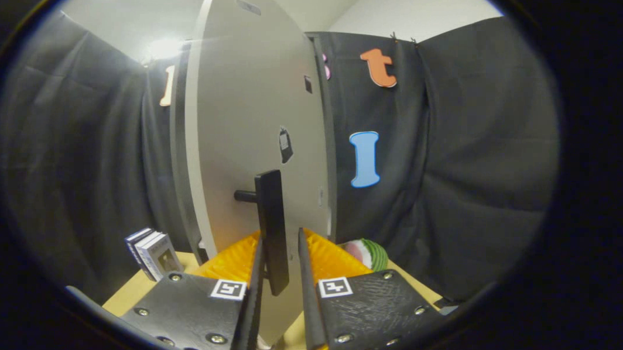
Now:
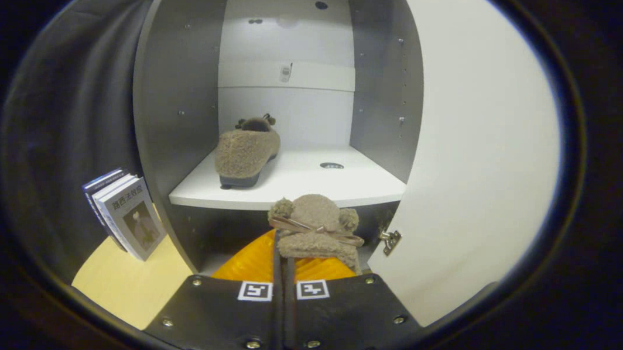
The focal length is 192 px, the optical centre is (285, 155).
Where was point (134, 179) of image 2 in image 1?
[162, 235]
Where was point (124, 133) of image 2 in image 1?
[139, 196]
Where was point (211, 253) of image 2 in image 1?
hidden
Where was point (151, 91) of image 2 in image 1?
[186, 200]
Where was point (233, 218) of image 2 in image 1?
hidden
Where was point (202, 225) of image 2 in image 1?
hidden
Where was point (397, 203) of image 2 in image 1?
hidden
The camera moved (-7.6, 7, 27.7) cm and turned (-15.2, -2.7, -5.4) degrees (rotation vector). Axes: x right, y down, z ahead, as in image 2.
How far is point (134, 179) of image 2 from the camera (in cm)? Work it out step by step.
Same point in image 1: (162, 235)
Lens distortion: too large to triangulate
Estimated depth ≈ 38.4 cm
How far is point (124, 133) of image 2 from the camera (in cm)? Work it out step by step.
Same point in image 1: (139, 196)
Lens distortion: too large to triangulate
Estimated depth ≈ 62.5 cm
